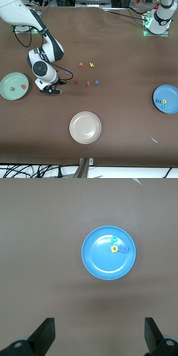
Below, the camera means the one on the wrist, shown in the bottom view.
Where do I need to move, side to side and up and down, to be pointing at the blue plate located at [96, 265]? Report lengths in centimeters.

3.9 cm left, 1.5 cm up

